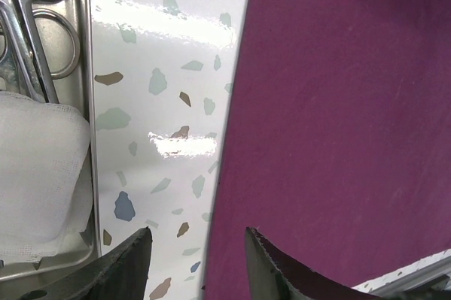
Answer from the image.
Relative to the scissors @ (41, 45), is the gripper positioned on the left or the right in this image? right
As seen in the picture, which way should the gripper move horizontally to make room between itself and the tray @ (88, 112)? right
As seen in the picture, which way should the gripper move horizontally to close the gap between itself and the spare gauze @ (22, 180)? left
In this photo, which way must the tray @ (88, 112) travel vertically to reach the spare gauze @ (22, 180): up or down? down
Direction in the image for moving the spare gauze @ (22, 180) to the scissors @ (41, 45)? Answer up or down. up
